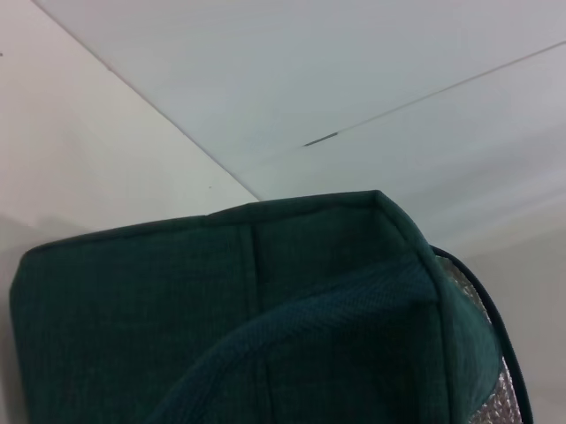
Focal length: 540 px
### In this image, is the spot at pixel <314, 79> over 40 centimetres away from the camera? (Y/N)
Y

